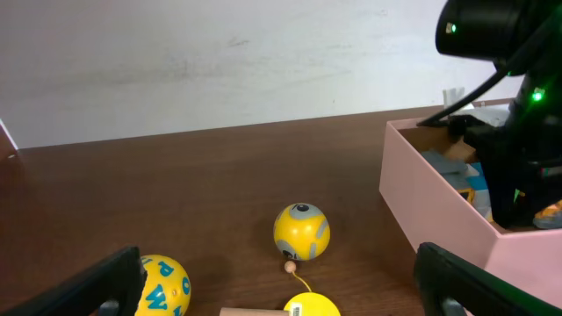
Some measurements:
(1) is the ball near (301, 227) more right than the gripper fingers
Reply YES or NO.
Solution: YES.
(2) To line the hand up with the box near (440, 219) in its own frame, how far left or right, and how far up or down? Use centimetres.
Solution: 13.6 to the right; 8.2 down
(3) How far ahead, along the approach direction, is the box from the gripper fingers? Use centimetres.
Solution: 12.5
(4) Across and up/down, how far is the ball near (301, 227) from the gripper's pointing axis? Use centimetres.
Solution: 1.9 to the right; 10.5 down
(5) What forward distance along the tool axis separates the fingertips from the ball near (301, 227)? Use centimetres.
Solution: 14.3
